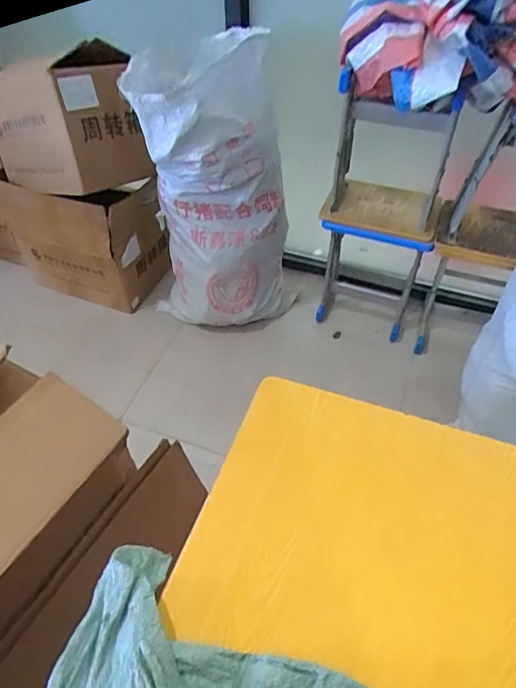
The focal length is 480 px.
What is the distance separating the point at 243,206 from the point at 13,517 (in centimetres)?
93.3

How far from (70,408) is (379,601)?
0.50m

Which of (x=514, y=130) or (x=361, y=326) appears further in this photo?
(x=361, y=326)

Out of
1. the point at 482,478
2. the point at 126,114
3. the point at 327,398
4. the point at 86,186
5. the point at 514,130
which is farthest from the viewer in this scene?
the point at 86,186

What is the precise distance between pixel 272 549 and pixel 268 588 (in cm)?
3.8

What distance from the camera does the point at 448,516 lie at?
503 millimetres

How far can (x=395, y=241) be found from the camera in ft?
4.41

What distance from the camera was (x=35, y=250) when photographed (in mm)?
1625

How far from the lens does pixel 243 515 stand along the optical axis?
0.53 m

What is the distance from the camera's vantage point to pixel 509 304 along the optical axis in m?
1.11

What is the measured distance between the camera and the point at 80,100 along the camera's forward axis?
1.23m

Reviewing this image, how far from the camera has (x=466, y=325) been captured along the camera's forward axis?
5.002 ft

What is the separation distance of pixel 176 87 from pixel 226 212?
14.17 inches

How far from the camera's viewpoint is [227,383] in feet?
5.37

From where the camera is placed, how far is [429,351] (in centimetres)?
158.1

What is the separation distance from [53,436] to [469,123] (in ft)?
3.53

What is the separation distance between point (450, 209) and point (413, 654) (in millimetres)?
1154

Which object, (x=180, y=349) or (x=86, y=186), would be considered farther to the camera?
(x=180, y=349)

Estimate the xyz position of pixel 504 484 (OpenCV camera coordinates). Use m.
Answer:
(0.269, 0.153, 0.526)

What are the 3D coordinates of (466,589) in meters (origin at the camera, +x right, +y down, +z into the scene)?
(0.197, 0.233, 0.456)

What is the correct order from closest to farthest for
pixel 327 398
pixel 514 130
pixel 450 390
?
pixel 327 398 → pixel 514 130 → pixel 450 390

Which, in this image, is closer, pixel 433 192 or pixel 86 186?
pixel 433 192

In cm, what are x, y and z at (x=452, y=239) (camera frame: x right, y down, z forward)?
(53.1, -28.6, 131.9)
